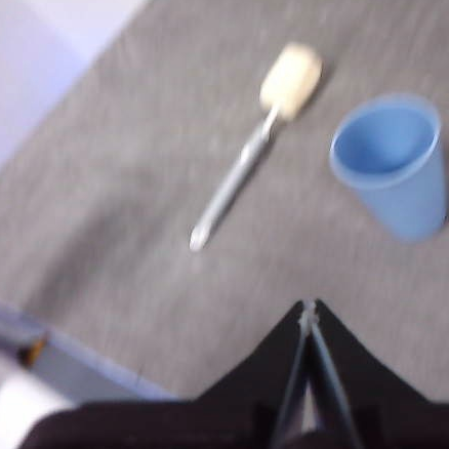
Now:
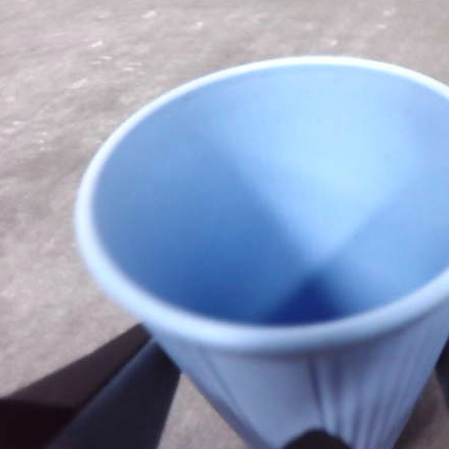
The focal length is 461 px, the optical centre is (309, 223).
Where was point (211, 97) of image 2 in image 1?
[364, 114]
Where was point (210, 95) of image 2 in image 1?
[364, 114]
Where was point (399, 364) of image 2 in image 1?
[418, 183]
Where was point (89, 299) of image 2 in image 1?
[308, 185]
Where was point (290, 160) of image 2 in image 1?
[390, 127]
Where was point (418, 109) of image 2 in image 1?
[427, 113]
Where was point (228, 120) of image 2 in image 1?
[369, 119]
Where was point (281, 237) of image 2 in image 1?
[389, 153]
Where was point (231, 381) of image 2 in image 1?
[380, 190]
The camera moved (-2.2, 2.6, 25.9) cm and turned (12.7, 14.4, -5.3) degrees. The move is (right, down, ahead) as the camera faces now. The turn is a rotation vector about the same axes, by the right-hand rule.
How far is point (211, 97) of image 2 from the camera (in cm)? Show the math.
Same point in image 1: (364, 114)
Lens distortion: small
Without the rotation = (364, 114) rotated by (-12.7, -14.4, 5.3) degrees = (252, 219)
Disparity in y = 219 − 97 = 122 px
Pixels from centre = 219 − 223 = -4 px
Depth = (focal length × move down − pixels from centre × move ahead) / disparity = (461 × 2.6 − (-4) × 25.9) / 122 = (1198.6 − (-103.6)) / 122 = 1302.2 / 122 = 10.7 cm
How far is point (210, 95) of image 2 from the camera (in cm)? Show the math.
Same point in image 1: (364, 114)
Lens distortion: small
Without the rotation = (364, 114) rotated by (-12.7, -14.4, 5.3) degrees = (252, 219)
Disparity in y = 219 − 95 = 124 px
Pixels from centre = 219 − 223 = -4 px
Depth = (focal length × move down − pixels from centre × move ahead) / disparity = (461 × 2.6 − (-4) × 25.9) / 124 = (1198.6 − (-103.6)) / 124 = 1302.2 / 124 = 10.5 cm
